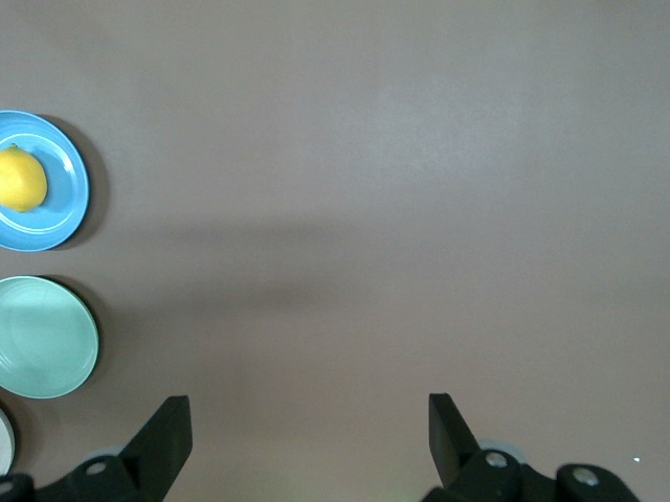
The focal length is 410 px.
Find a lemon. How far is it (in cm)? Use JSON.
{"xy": [22, 172], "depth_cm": 52.5}
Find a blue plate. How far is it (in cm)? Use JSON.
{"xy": [38, 229], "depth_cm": 58.8}
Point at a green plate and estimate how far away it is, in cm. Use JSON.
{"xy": [47, 324], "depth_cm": 61.0}
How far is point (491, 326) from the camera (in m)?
0.60
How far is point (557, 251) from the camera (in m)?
0.57
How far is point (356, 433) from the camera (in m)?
0.64
